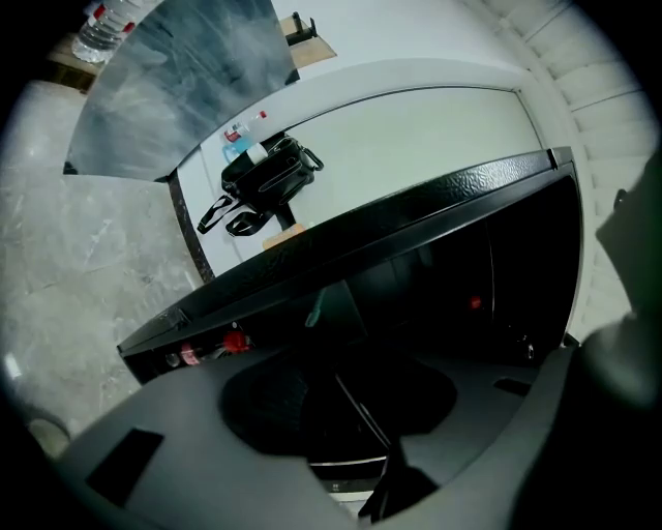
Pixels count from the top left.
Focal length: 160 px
I wonder if pixel <344, 167> is further away from the camera than the black bag.
Yes.
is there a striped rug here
No.
